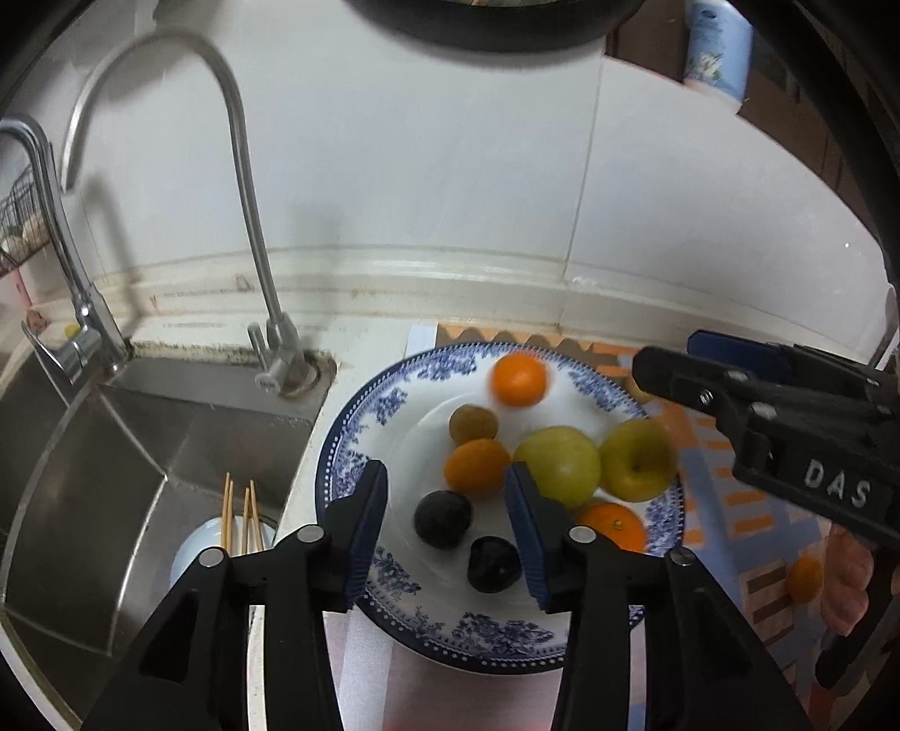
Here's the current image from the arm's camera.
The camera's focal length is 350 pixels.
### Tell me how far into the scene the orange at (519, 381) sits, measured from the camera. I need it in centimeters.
21.4cm

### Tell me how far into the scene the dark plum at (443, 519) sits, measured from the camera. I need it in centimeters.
15.0cm

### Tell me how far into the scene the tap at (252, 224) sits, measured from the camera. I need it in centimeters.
16.7cm

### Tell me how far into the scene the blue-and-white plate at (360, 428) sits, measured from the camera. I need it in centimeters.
20.1cm

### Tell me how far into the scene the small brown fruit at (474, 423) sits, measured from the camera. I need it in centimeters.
19.1cm

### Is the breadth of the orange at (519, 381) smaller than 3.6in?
yes

